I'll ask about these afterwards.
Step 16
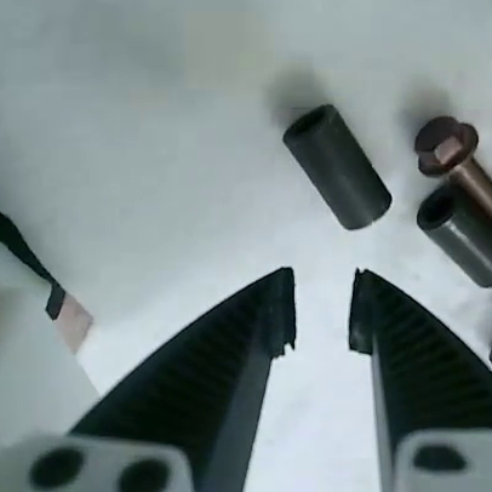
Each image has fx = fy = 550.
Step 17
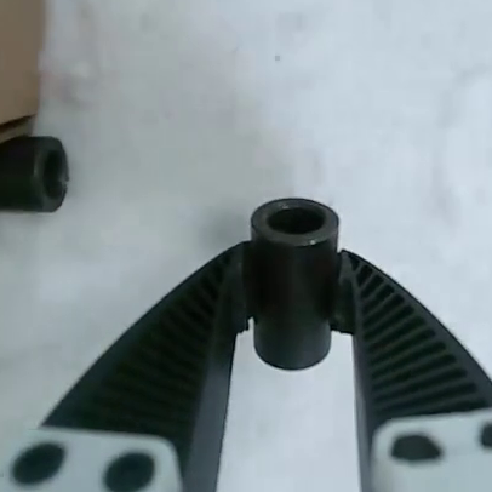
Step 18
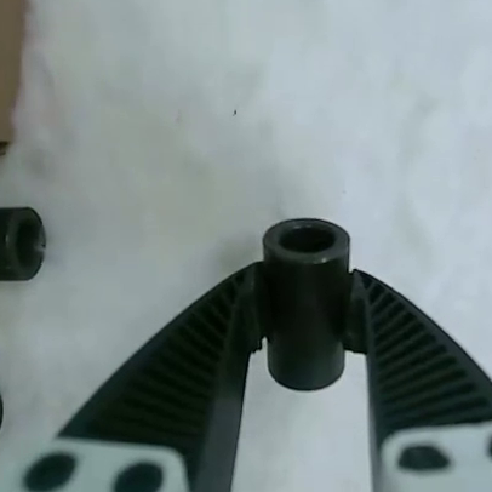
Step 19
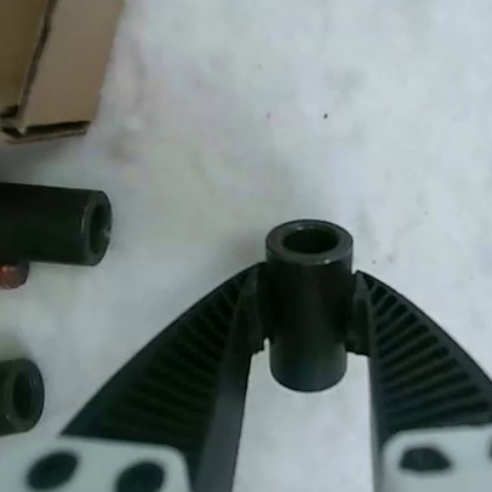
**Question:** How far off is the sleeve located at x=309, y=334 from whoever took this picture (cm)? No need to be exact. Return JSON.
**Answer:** {"value_cm": 12}

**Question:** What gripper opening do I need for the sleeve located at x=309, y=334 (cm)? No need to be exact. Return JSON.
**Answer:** {"value_cm": 2}

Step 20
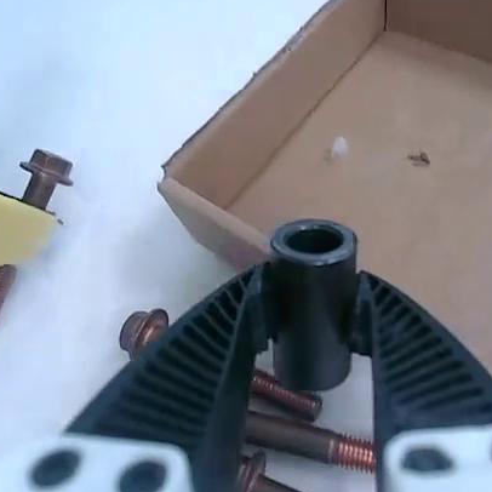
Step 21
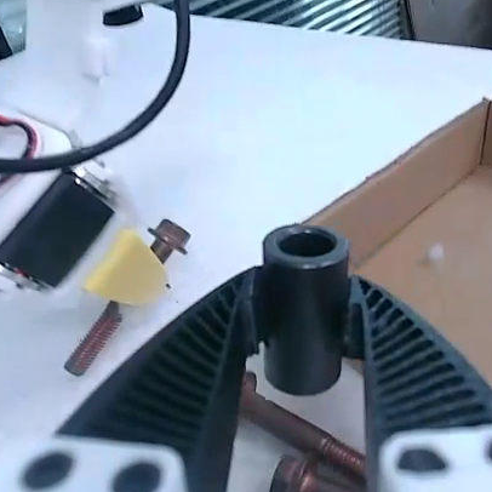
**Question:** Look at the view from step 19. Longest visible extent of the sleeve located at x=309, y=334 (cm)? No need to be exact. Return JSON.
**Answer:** {"value_cm": 4}

